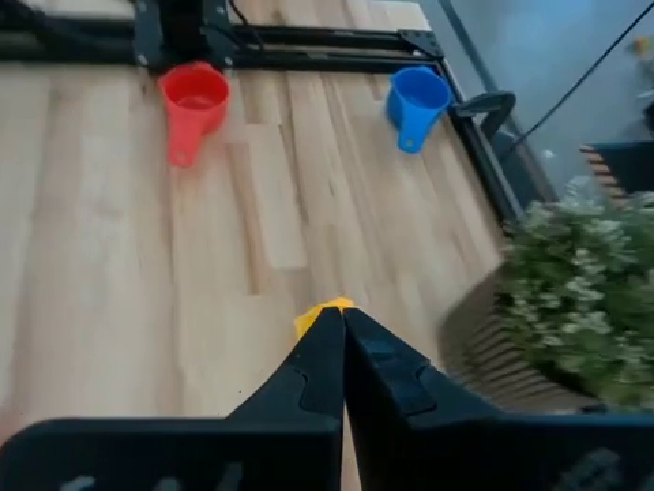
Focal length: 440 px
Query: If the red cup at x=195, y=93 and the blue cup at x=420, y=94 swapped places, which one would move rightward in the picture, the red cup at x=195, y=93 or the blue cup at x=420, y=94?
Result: the red cup
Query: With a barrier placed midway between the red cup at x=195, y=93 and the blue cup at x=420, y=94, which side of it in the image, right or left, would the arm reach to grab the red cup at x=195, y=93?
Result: left
